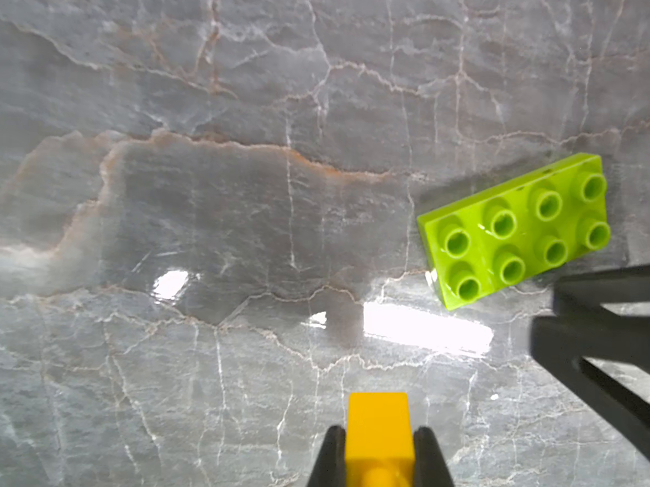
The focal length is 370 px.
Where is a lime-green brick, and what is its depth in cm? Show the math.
Location: (532, 222)
Endpoints: (431, 264), (604, 196)
Size in pixels = sqrt((604 - 431)^2 + (264 - 196)^2) = 186 px
Actual size ≈ 6.3 cm
Depth = focal length * actual size / size in pixels = 370 * 6.3 / 186 = 12.5 cm
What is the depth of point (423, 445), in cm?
7.6
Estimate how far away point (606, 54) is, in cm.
12.3
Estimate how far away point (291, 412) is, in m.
0.14
